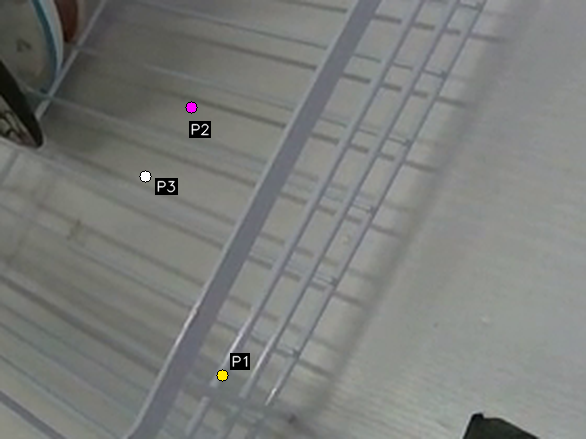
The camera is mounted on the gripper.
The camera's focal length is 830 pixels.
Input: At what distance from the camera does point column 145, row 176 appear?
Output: 39.5 centimetres.
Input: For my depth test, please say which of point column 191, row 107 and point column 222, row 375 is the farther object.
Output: Point column 191, row 107.
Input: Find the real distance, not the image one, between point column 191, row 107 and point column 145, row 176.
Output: 3.9 centimetres.
